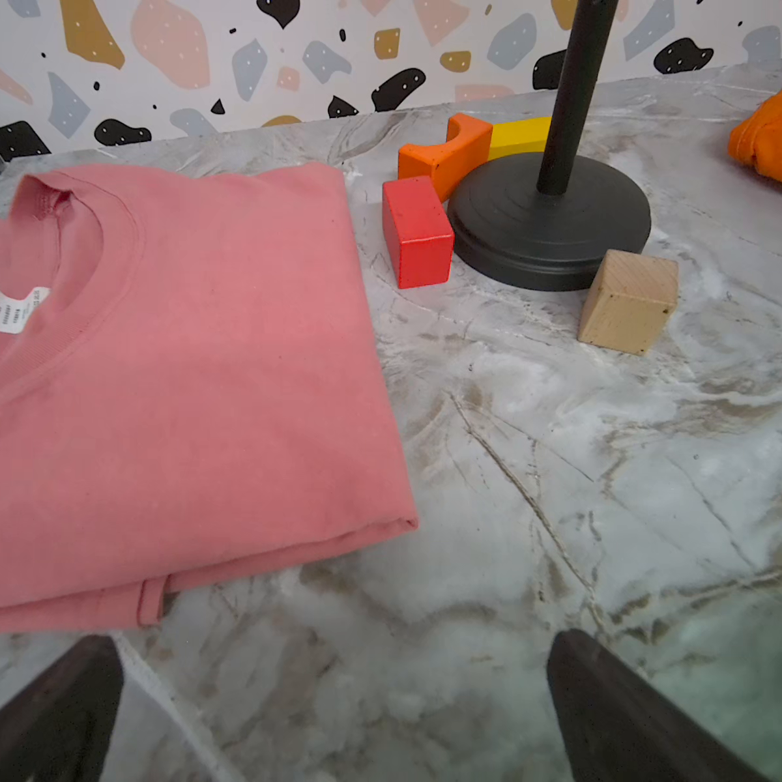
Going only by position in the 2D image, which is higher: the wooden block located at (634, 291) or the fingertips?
the wooden block located at (634, 291)
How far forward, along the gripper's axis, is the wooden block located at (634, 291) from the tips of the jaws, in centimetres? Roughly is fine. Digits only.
12
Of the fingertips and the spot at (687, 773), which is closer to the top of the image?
the fingertips
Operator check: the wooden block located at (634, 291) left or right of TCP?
right
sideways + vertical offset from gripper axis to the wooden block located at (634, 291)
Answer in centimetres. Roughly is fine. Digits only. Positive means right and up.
(13, 4)
